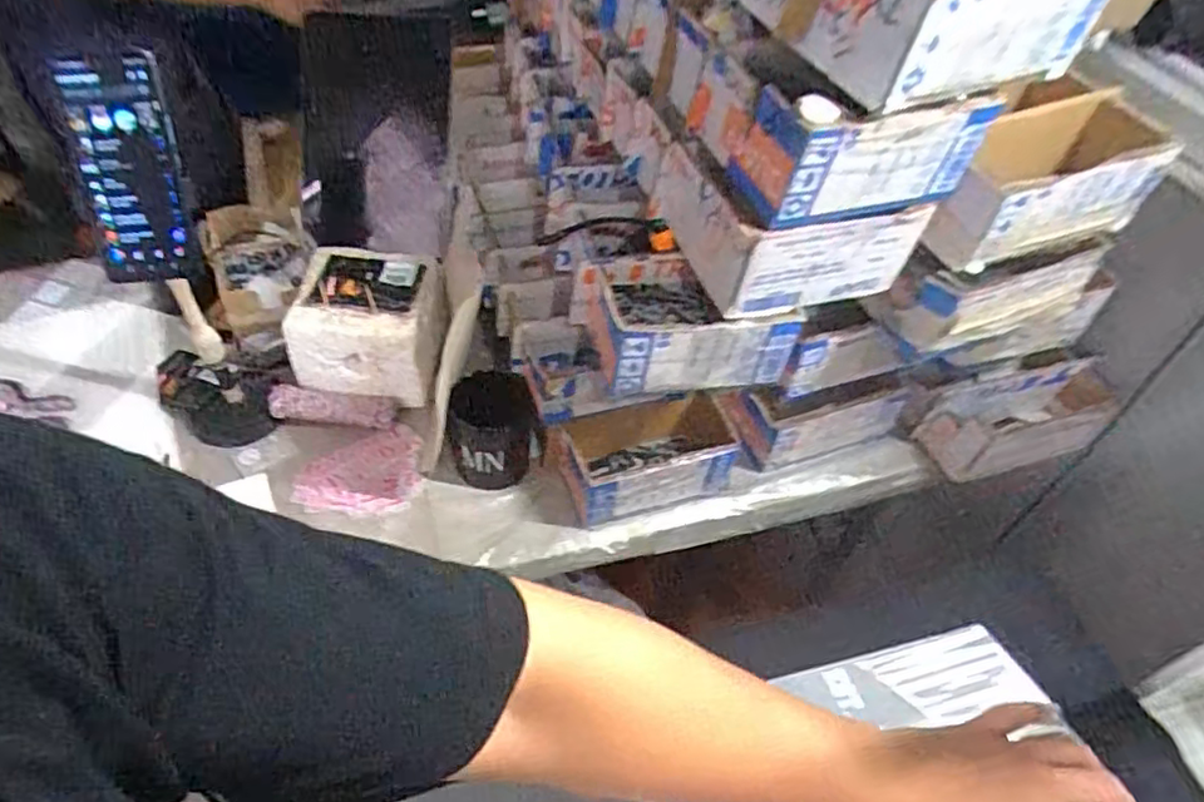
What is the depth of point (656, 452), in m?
0.709
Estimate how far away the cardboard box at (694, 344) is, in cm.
64.7
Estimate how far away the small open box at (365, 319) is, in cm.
82.7
